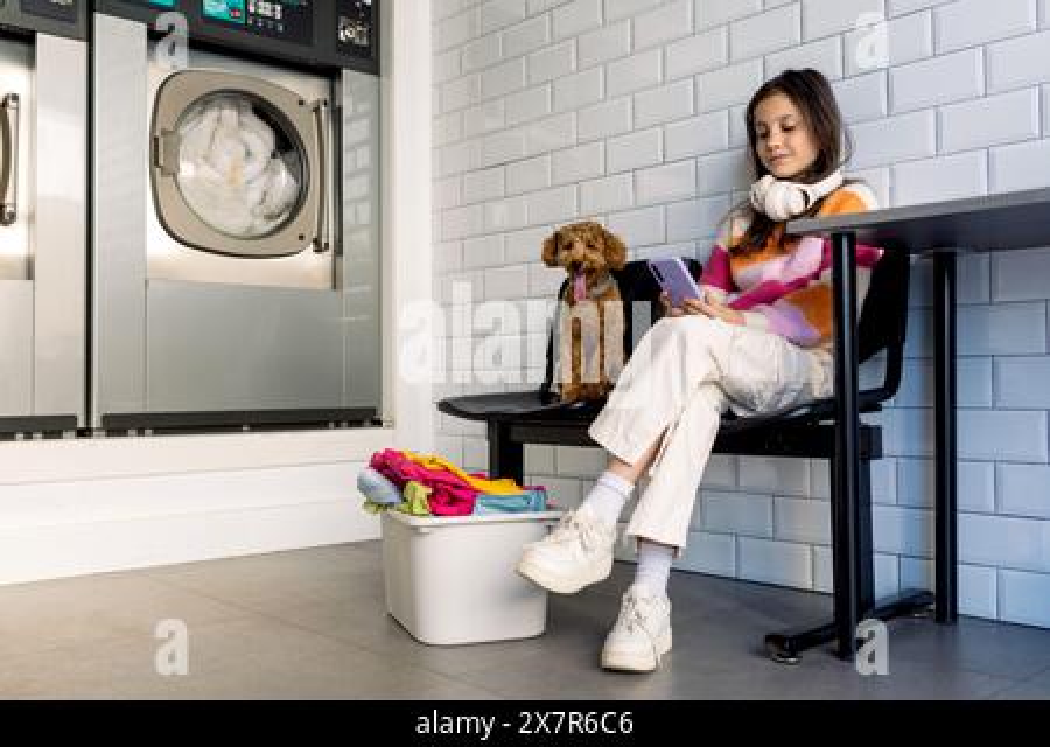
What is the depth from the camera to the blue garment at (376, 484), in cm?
193.7
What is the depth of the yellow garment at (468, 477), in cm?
192.3
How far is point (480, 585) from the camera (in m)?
1.845
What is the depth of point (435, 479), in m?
1.847
